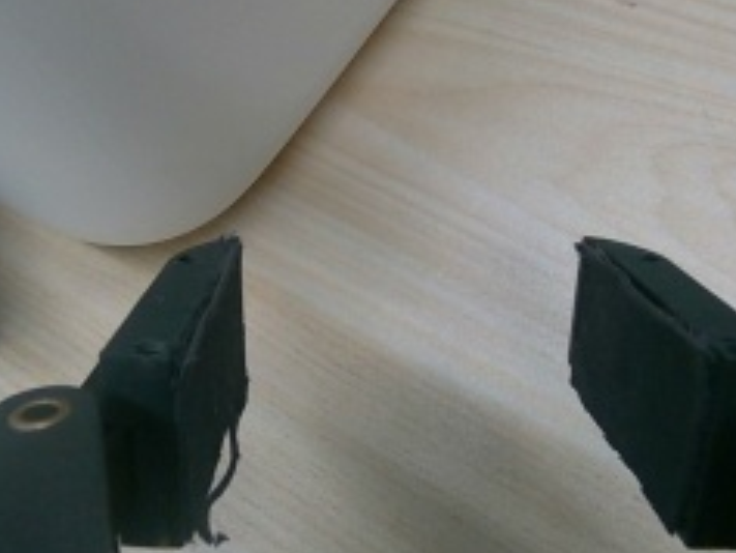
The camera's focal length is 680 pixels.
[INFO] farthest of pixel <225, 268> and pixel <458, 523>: pixel <458, 523>
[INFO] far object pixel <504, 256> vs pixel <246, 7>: pixel <504, 256>
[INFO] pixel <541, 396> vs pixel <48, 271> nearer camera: pixel <541, 396>
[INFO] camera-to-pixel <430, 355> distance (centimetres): 13.5
